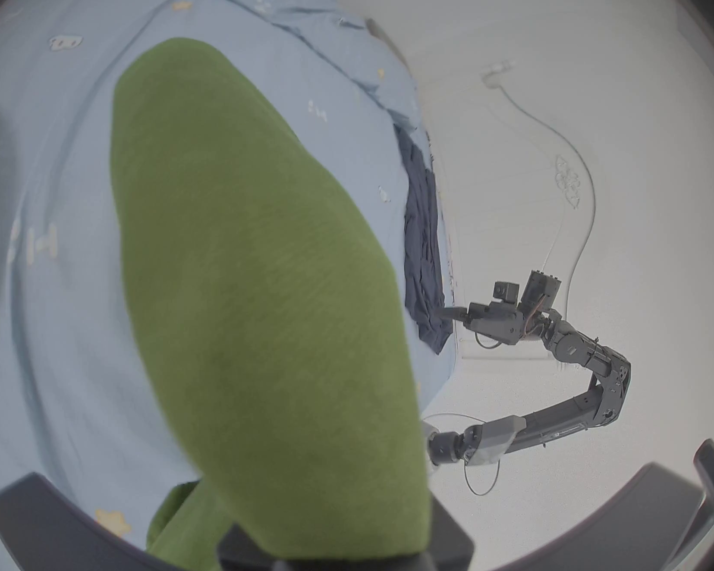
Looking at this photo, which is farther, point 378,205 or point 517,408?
point 517,408

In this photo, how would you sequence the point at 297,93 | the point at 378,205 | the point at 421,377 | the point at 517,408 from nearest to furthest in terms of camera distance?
the point at 297,93 → the point at 378,205 → the point at 421,377 → the point at 517,408

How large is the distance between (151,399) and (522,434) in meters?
0.619

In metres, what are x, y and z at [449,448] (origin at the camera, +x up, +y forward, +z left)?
(-0.384, 0.438, -0.227)

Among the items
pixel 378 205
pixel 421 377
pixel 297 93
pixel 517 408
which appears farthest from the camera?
pixel 517 408

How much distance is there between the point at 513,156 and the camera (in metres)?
0.767

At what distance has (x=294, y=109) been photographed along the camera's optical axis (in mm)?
297

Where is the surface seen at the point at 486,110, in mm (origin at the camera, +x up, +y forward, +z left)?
(825, 814, -619)

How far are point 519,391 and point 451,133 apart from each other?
46.28 inches

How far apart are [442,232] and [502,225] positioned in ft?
0.837

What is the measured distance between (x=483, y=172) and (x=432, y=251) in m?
0.514

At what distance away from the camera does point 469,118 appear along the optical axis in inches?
34.15

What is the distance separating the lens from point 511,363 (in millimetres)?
768

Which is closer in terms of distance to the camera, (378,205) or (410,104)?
(378,205)

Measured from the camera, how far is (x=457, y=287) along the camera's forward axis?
922 mm

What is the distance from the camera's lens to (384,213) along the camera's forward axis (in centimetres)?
48.6

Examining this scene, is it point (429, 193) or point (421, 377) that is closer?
point (421, 377)

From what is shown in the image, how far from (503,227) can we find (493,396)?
0.688m

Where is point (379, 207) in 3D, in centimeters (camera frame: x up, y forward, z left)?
(16.7, 46.9, -4.8)

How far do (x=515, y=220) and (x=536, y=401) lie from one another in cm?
71.6

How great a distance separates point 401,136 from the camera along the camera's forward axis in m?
0.629

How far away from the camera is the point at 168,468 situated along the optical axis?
0.118 m

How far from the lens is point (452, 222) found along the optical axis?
936mm
